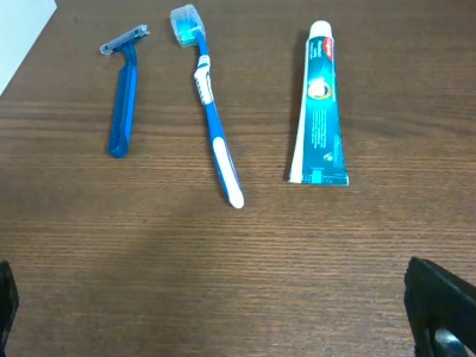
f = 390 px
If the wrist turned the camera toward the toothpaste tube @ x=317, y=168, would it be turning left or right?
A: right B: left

A

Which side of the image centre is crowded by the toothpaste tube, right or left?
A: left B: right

B

